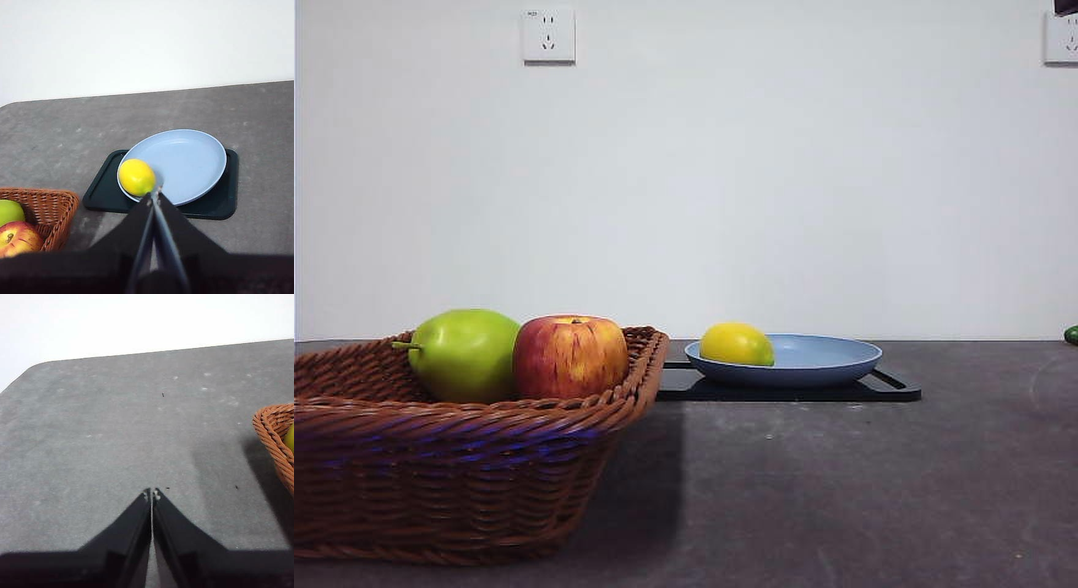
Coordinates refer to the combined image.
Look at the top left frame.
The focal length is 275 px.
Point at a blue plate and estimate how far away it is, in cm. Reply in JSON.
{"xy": [192, 160], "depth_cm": 51.8}
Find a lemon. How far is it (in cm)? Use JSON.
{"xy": [137, 176], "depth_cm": 45.2}
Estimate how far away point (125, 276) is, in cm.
6.5
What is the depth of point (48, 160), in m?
0.65
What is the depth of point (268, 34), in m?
0.67
